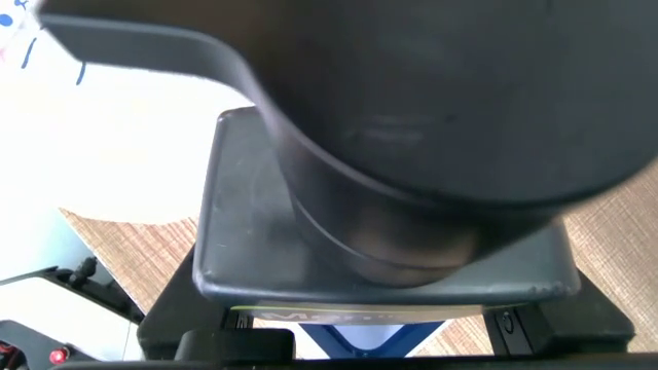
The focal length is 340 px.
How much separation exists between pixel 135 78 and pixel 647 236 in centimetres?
37.1

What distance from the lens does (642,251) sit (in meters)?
0.243

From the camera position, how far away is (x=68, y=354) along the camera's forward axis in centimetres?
69.7

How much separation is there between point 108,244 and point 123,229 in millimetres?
12

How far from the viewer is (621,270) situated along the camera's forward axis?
0.241 m

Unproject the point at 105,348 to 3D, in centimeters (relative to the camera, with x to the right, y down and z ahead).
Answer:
(-47.3, 35.1, 70.6)

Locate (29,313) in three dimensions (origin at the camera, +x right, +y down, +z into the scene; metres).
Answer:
(-0.629, 0.273, 0.700)

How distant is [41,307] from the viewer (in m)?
0.703

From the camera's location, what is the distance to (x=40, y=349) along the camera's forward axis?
2.281 feet

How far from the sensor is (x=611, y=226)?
24.2 centimetres

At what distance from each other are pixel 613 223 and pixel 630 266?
3.4cm

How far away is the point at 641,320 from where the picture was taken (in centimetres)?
24.0

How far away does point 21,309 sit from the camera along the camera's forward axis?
2.294 ft

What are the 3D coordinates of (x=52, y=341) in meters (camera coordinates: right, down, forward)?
(-0.578, 0.332, 0.699)

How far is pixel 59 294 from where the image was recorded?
0.708 metres
